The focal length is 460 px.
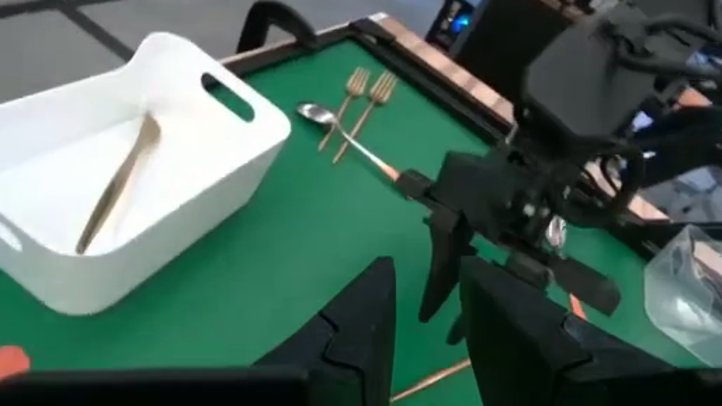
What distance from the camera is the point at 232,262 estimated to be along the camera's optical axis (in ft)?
1.18

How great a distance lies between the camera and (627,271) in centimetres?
58.5

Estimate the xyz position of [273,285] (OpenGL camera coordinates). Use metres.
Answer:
(-0.068, -0.065, -0.360)

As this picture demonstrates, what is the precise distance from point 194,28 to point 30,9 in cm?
58.9

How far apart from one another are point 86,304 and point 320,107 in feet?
1.05

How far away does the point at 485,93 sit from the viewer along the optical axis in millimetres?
767

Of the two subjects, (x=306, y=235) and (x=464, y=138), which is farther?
(x=464, y=138)

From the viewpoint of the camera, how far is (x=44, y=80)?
1.52 meters

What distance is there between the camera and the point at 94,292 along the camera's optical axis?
0.885 ft

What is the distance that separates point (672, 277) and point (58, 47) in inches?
76.51

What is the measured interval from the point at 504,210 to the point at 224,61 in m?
0.40

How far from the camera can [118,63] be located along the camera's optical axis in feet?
5.65

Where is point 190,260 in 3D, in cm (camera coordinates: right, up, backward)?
(-12.6, -4.3, -34.6)

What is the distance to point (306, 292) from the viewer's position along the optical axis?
0.37 meters

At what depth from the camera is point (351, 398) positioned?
0.05 m

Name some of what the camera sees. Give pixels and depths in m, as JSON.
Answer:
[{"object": "copper spoon", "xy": [117, 186], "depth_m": 0.345}]

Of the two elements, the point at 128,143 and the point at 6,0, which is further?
the point at 6,0

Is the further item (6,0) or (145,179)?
(6,0)
